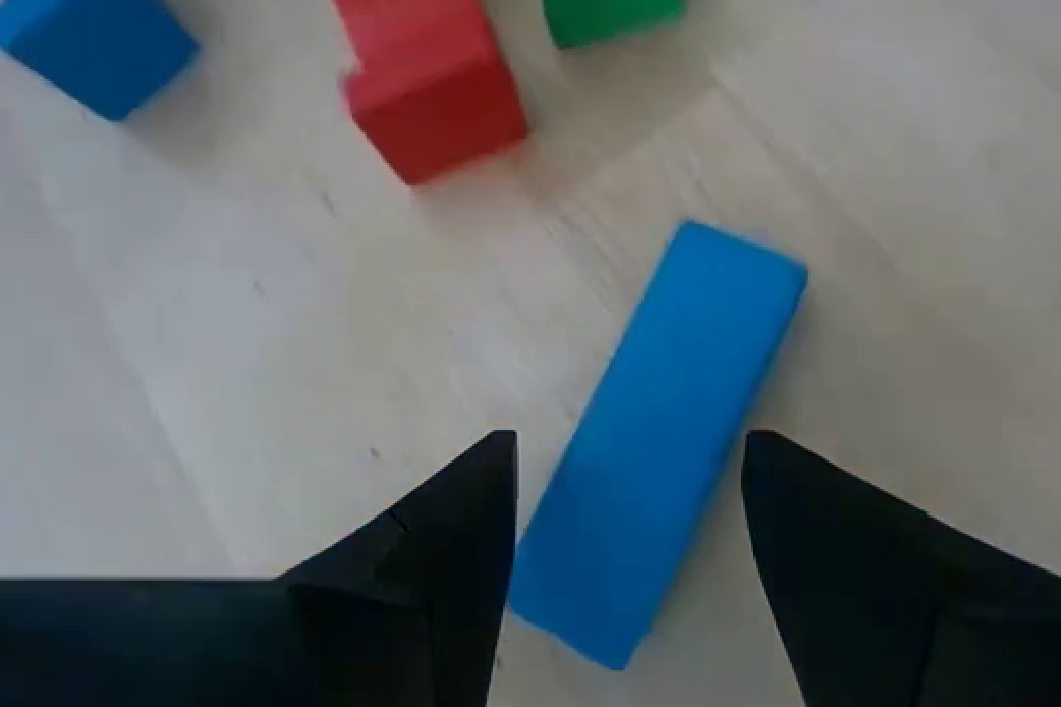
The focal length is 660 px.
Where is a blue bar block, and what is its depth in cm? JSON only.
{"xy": [658, 437], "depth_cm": 11.2}
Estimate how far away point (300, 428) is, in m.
0.139
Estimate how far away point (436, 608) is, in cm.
6.3
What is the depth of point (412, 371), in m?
0.138
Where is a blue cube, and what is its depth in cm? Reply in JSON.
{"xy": [92, 37], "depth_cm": 14.5}
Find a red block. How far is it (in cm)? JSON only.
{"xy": [428, 80], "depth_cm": 12.0}
